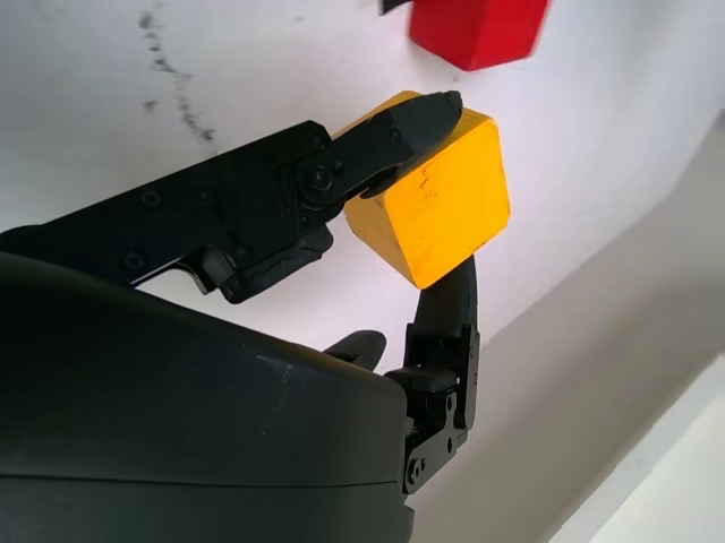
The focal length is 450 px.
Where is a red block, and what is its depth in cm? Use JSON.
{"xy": [477, 34], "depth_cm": 19.8}
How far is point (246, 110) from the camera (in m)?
0.204
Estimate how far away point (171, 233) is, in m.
0.075
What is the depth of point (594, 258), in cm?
77.6
